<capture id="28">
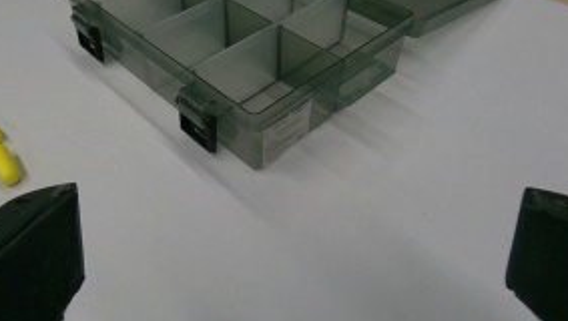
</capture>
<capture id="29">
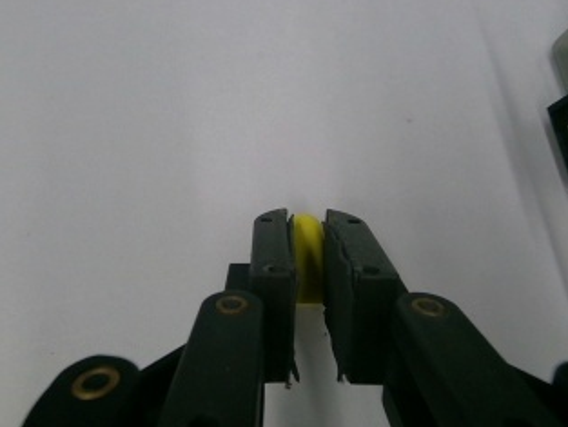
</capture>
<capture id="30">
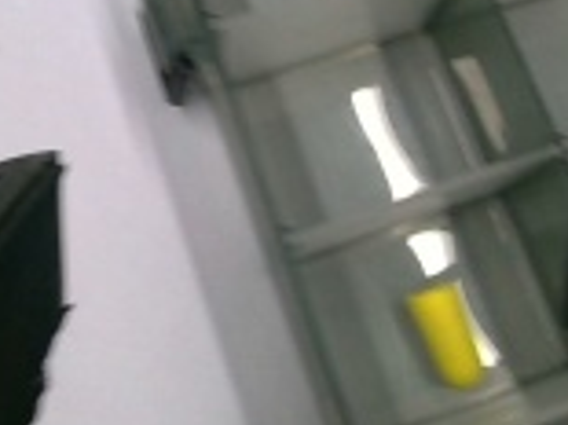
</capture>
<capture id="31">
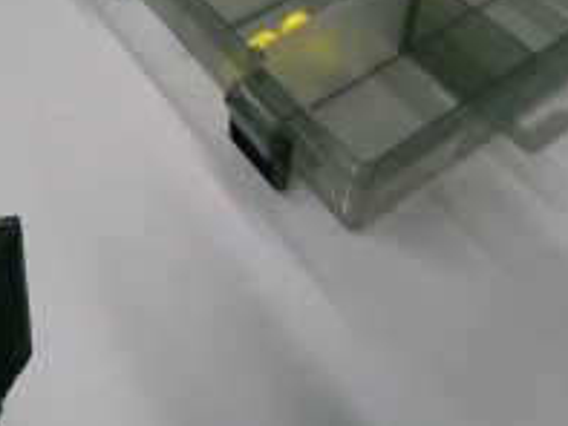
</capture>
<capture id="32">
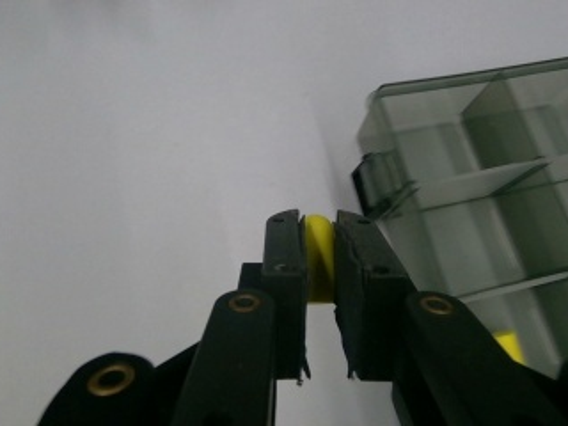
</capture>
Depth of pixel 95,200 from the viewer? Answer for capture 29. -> ~12.5 cm.
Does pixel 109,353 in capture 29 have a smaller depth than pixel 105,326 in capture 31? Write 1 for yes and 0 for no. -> 1
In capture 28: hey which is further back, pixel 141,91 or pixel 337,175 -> Pixel 141,91.
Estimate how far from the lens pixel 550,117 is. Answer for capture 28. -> ~26.4 cm.
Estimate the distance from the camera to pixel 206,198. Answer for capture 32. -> ~19.6 cm.
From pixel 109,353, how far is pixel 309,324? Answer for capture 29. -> ~6.0 cm.
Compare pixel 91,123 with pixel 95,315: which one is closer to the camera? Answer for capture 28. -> Pixel 95,315.
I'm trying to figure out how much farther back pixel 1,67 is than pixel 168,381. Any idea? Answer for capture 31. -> ~5.4 cm.
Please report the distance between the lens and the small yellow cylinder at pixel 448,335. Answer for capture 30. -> ~19.2 cm.
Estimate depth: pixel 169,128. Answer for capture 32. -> ~20.7 cm.
